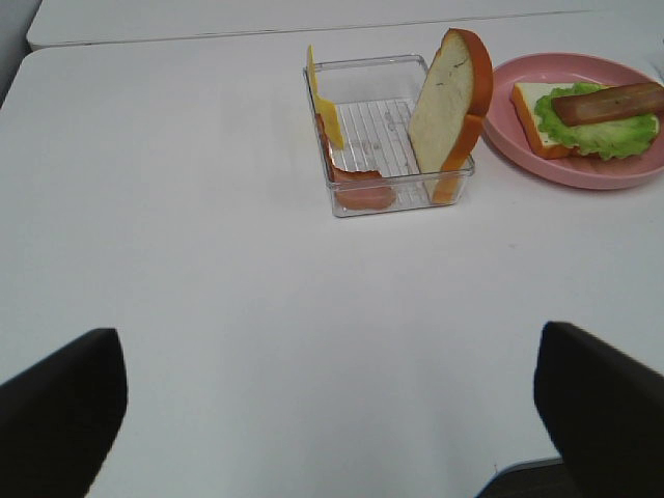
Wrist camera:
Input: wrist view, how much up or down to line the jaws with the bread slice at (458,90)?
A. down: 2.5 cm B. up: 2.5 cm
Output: B.
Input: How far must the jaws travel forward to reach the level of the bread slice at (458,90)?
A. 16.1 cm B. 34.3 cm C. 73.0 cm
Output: B.
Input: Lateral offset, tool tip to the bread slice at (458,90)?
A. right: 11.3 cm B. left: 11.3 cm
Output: A.
